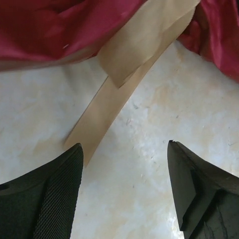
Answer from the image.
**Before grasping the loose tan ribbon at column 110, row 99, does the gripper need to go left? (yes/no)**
Yes

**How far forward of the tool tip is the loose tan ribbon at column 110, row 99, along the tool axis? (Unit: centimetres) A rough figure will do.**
About 6cm along the axis.

